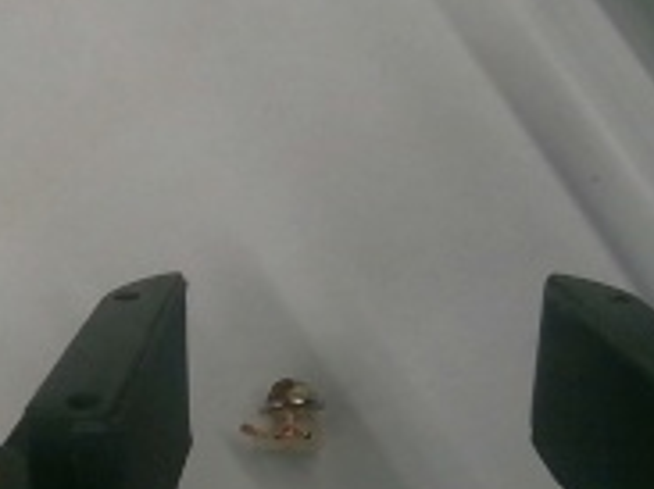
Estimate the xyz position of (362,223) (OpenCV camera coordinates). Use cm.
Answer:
(0.6, -0.4, 14.0)

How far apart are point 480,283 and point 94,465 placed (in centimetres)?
8.9

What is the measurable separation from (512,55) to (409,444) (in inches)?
2.91

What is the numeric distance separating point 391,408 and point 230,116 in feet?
0.195

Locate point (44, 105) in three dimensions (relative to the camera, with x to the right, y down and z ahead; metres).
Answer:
(-0.051, -0.025, 0.138)

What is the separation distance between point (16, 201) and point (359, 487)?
0.255ft

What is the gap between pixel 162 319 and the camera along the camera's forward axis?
8.8cm

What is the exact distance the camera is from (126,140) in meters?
0.138

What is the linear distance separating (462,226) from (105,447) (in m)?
0.090

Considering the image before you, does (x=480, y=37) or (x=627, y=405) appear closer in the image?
(x=627, y=405)

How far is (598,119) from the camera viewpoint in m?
0.148

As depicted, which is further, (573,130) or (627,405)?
(573,130)

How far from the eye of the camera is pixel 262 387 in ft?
0.435

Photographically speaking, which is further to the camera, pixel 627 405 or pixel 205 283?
pixel 205 283

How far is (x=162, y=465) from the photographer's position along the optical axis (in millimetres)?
84

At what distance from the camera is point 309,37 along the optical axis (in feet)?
0.476

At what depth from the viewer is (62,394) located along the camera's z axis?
0.071 metres

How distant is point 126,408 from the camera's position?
7.1 centimetres

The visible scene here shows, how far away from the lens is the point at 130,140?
138mm

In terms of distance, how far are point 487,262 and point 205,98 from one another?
0.193 ft

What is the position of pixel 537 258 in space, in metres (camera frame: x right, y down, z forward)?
(0.038, 0.003, 0.142)
